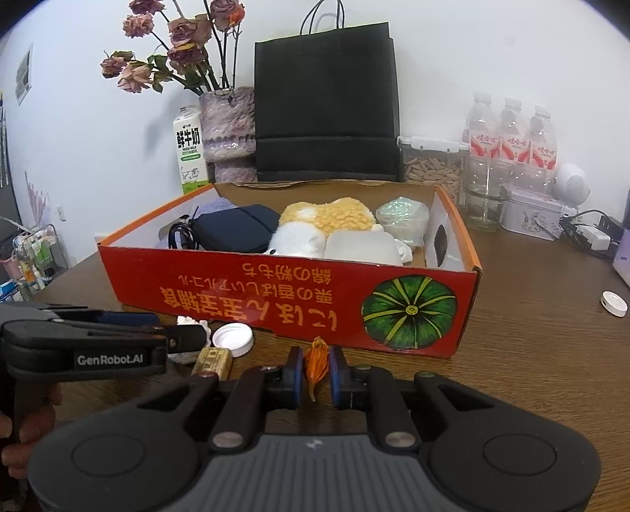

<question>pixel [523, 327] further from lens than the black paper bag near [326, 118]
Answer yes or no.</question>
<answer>no</answer>
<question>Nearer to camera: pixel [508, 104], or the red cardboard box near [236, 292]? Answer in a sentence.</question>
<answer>Of pixel [508, 104] and the red cardboard box near [236, 292], the one in front from the camera's view is the red cardboard box near [236, 292].</answer>
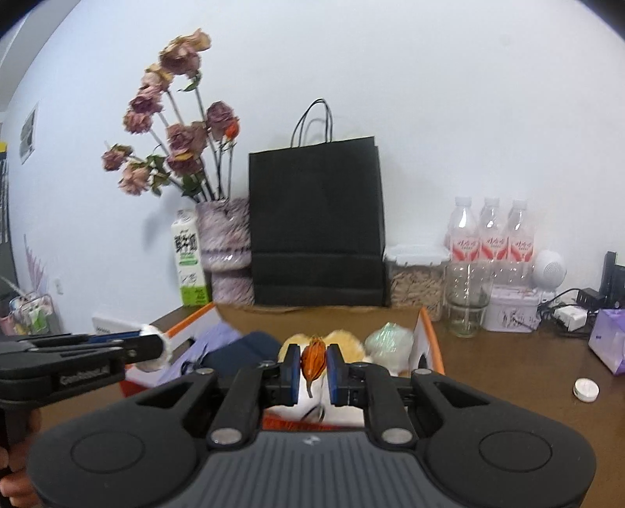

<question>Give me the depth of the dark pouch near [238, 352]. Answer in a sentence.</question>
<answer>Measured from the camera, the dark pouch near [238, 352] is 12.9 inches away.</answer>
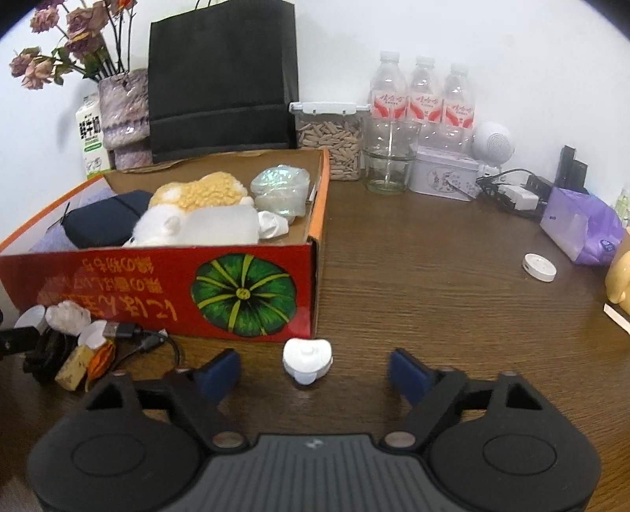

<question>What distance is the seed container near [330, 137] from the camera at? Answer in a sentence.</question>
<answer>Along the camera's viewing axis, the seed container near [330, 137] is 15.8 inches out.</answer>
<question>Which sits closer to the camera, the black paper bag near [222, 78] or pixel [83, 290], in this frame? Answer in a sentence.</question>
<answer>Of the two, the black paper bag near [222, 78] and pixel [83, 290], the one nearest the camera is pixel [83, 290].</answer>
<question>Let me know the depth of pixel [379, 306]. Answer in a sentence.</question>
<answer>The distance between the lens and pixel [379, 306] is 8.2 inches.</answer>
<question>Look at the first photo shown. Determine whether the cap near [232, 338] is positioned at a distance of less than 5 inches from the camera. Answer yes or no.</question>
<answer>no</answer>
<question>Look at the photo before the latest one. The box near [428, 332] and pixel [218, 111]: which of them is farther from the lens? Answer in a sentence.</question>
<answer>Of the box near [428, 332] and pixel [218, 111], the camera is farther from pixel [218, 111].</answer>
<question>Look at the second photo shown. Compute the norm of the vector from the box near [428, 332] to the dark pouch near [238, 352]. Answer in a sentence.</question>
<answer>The Euclidean distance from the box near [428, 332] to the dark pouch near [238, 352] measures 8.8 inches.</answer>
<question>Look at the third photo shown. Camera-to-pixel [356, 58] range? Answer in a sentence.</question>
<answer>The distance between the lens and pixel [356, 58] is 15.9 inches.</answer>
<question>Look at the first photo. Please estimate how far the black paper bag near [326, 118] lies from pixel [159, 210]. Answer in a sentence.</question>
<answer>The black paper bag near [326, 118] and pixel [159, 210] are 12.1 inches apart.</answer>
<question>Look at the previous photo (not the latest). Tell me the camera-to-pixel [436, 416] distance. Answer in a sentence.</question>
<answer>Pixel [436, 416] is at a depth of 2.5 inches.</answer>
